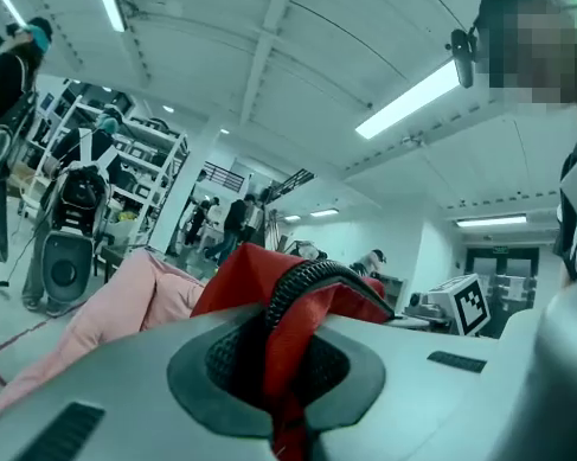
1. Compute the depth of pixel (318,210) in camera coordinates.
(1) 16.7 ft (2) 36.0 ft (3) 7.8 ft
(1)
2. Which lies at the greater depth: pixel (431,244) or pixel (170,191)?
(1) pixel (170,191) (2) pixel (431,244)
(2)
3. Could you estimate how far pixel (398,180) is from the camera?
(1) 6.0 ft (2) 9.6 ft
(2)
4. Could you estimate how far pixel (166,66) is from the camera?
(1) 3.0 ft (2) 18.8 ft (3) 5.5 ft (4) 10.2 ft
(3)
